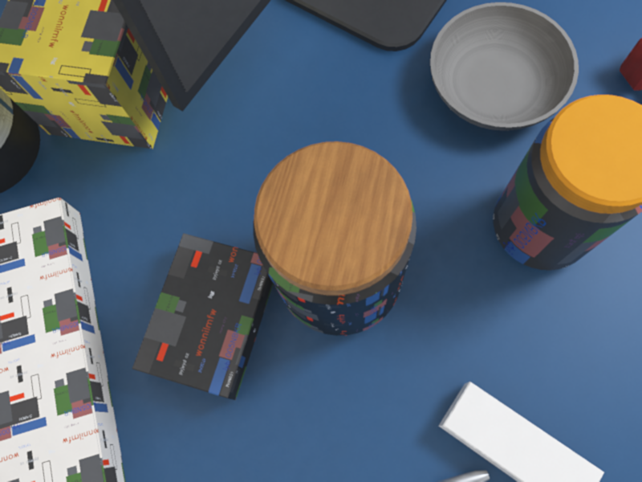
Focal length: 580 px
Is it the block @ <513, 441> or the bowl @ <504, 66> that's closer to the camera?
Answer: the block
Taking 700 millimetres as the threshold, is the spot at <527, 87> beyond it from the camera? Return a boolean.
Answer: false
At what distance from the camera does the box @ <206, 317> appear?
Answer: roughly 396 millimetres
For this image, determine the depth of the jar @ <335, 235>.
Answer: roughly 298 millimetres
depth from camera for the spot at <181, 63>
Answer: roughly 354 millimetres
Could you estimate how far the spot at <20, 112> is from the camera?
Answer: roughly 454 millimetres
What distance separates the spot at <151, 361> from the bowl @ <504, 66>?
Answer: roughly 349 millimetres
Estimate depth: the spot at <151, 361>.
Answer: roughly 389 millimetres
